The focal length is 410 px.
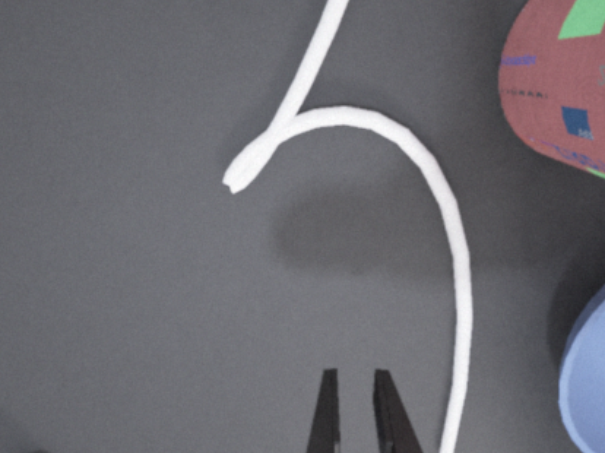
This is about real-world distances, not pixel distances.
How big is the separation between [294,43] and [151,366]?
0.160 metres

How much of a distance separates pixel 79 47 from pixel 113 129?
0.030 metres

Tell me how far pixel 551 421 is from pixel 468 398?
0.045 meters

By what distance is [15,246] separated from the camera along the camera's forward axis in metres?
0.182

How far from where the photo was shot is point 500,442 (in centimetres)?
20.7

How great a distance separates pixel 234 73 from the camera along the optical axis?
0.498ft

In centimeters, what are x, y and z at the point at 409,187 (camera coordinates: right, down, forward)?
(4.3, -1.5, 16.3)

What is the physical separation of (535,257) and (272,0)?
0.471 feet

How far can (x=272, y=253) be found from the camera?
0.579 feet

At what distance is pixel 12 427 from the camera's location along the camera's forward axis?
0.221 metres

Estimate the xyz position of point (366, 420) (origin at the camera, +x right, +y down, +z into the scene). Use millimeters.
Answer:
(32, 99, 207)

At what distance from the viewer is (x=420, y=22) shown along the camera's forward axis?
143mm

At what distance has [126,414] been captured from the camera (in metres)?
0.213

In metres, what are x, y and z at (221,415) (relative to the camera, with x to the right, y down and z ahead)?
(-0.042, 0.097, 0.210)

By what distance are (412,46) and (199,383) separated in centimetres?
17.7

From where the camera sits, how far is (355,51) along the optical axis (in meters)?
0.147

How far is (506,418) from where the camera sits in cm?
20.2
